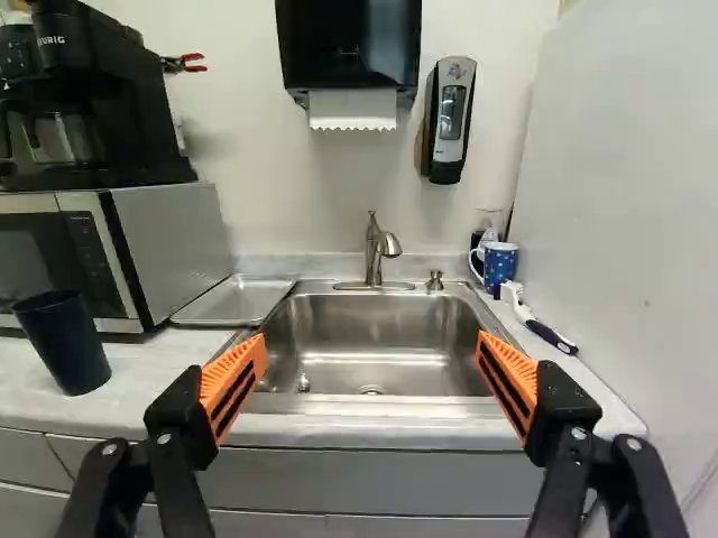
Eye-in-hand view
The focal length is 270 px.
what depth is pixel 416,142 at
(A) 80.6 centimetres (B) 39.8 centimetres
A
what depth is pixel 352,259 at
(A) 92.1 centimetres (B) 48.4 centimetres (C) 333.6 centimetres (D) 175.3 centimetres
A
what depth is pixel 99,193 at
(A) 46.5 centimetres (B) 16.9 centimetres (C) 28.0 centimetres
A
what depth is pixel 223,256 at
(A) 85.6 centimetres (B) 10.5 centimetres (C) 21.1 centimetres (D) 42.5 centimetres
A
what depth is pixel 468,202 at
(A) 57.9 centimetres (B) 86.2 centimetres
B
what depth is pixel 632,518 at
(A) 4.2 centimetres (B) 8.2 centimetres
B
